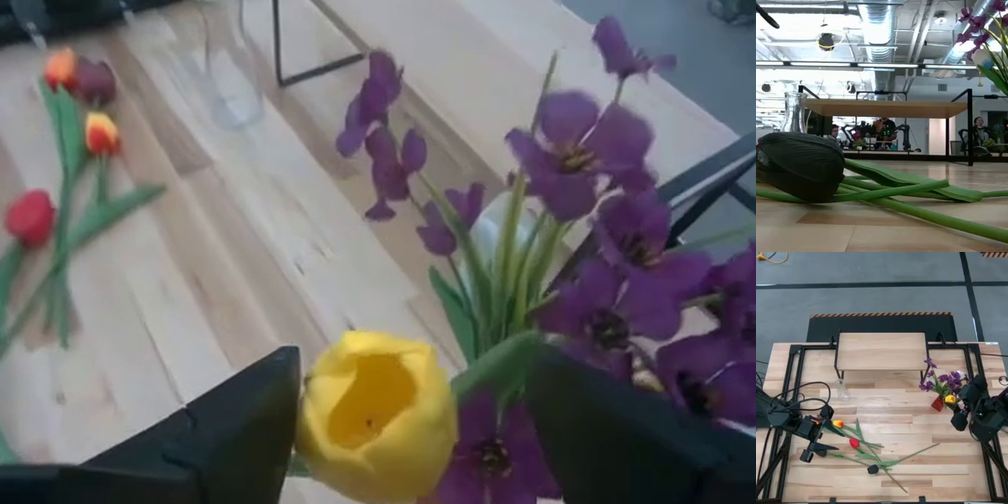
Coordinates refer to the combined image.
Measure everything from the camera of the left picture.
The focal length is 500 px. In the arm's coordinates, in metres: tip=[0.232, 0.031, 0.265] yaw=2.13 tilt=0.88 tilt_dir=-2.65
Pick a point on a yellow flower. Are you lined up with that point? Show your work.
Yellow flower: pixel (375, 414)
Where the gripper would land if lowered vertically: (414, 361)
Error right in the image ≈ -0.010 m
Error up in the image ≈ -0.012 m
Image right, in the arm's axes = (cos(yaw), sin(yaw)) = (cos(2.13), sin(2.13)) = (-0.531, 0.848)
Image up, in the arm's axes = (-sin(yaw), cos(yaw)) = (-0.848, -0.531)
Move = error right × image right + error up × image up = -0.010 × (-0.531, 0.848) + (-0.012) × (-0.848, -0.531) = (0.015, -0.002) m
Goal = tip + move = (0.232, 0.031) + (0.015, -0.002) = (0.247, 0.029) m
Length of the move = √(0.015² + (-0.002)²) = 0.015 m
Lined up (within 0.02 m)? 0.015 < 0.02, so yes
